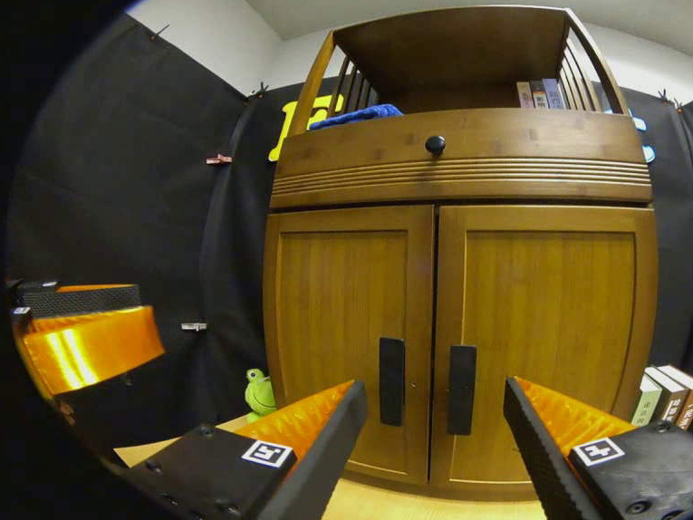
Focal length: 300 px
Q: I'm trying to tell which is farther from the camera, point column 256, row 58 or point column 235, row 235. Reply in plain English.
A: Point column 256, row 58.
Q: depth of point column 423, row 43 relative to point column 630, row 409, how much more
In centimeters, please. Reply in plain English.
A: Just about 36.8cm.
Q: For this photo, is point column 390, row 190 or point column 269, row 390 closer to the camera? Reply in plain English.
A: I'd say point column 390, row 190.
Q: What depth does the camera see point column 502, row 427 at in centimeters? Reply in plain English.
A: Around 28.0cm.
